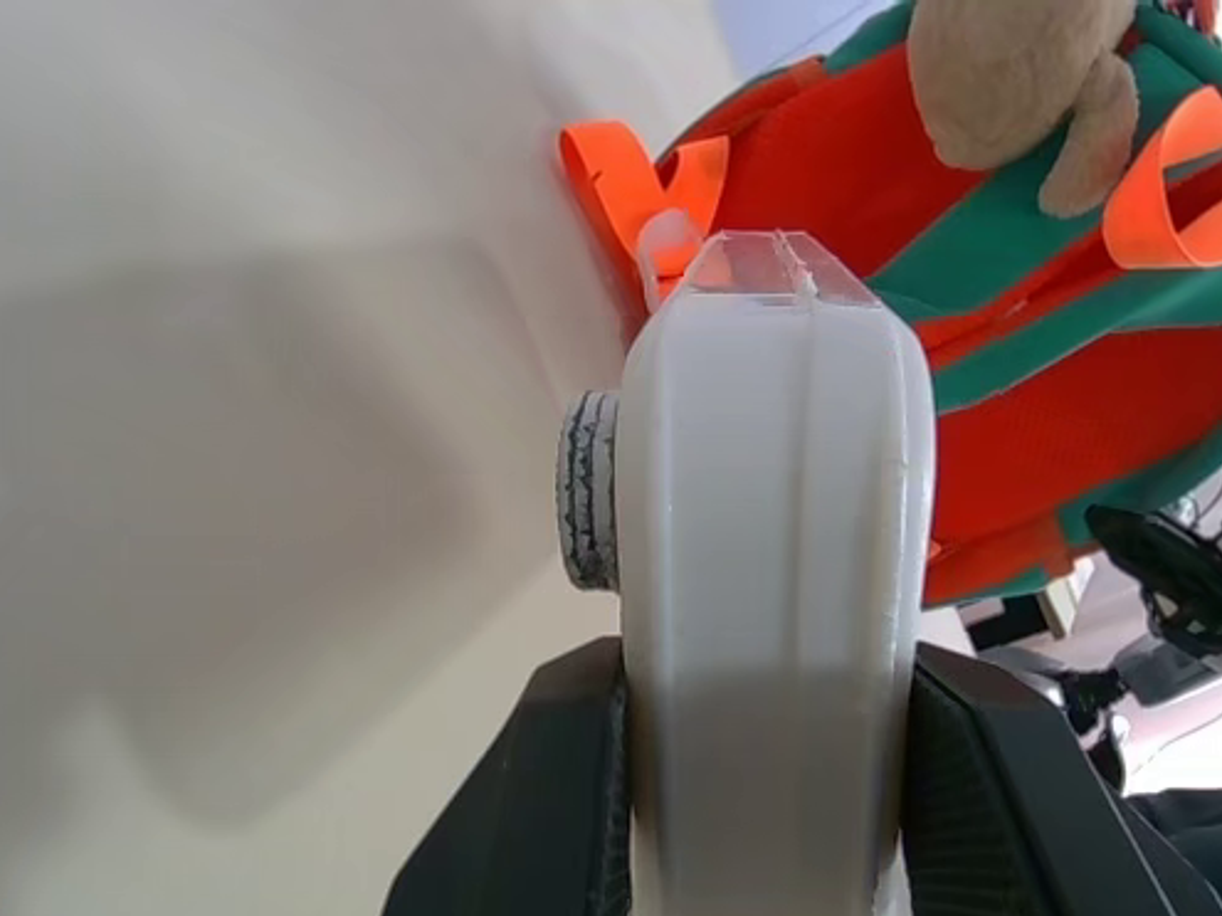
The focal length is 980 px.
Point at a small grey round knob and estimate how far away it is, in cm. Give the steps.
Pixel: (588, 517)
Opposite edges: (586, 393), (589, 588)
Apparent span = √((589 - 586)² + (588 - 393)²) = 195 px
Actual span ≈ 2.1 cm
Distance = focal length · actual span / apparent span = 980 · 2.1 / 195 = 10.6 cm
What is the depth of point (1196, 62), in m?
0.286
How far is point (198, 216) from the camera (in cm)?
17.6
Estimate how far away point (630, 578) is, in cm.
8.4
